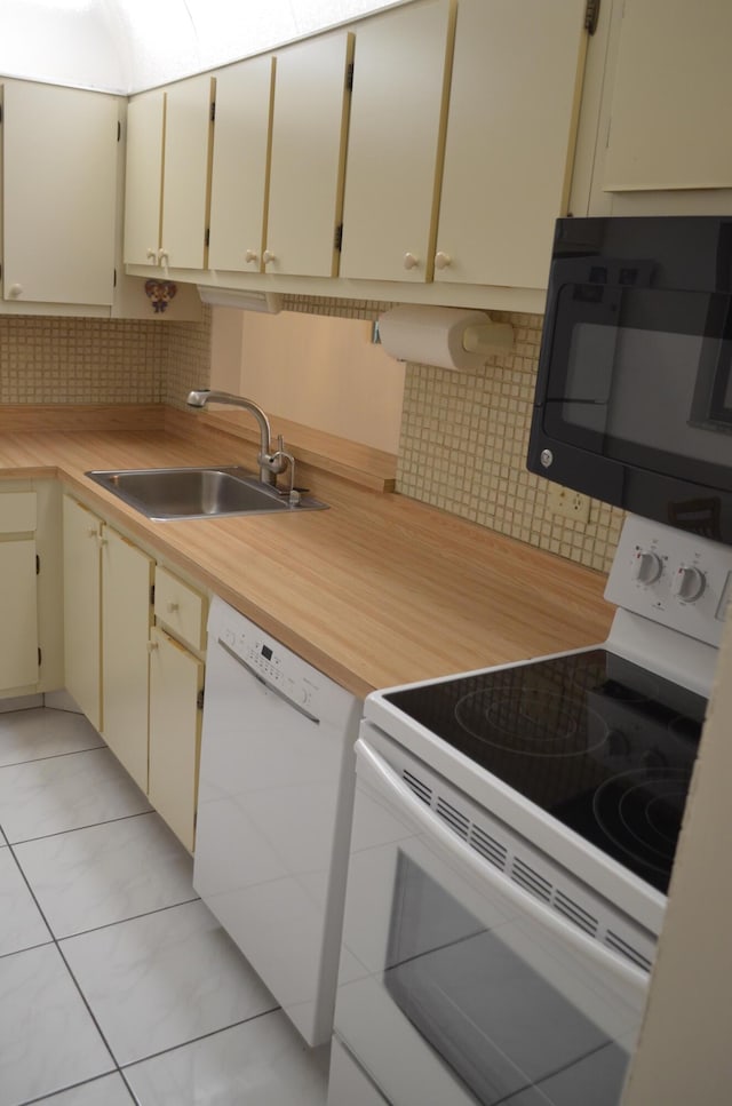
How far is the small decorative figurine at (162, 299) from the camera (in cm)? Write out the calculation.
Endpoints: (160, 280), (160, 314)
Real span ≈ 11.9 cm
Apparent span = 314 − 280 = 34 px
Focal length ≈ 940 px
Depth = focal length × real span / apparent span = 940 × 11.9 / 34 = 329.0 cm
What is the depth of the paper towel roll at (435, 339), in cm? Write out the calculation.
Endpoints: (375, 329), (513, 342)
Real span ≈ 30.3 cm
Apparent span = √((513 − 375)² + (342 − 329)²) = 139 px
Depth = focal length × real span / apparent span = 940 × 30.3 / 139 = 204.9 cm
